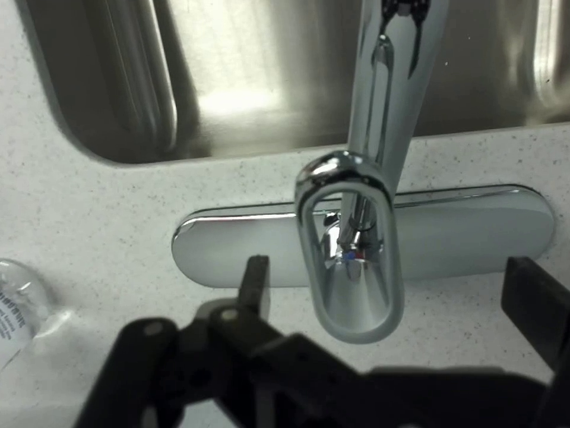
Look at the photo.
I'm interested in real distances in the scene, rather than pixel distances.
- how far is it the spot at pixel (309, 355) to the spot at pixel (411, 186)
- About 0.211 m, straight-line.
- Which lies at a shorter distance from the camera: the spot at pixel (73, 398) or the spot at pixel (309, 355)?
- The spot at pixel (309, 355) is closer.
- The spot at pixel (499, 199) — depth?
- Around 0.272 m.
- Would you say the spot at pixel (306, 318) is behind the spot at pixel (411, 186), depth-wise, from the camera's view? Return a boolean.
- True
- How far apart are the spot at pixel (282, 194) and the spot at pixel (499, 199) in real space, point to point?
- Best guess: 0.139 m.
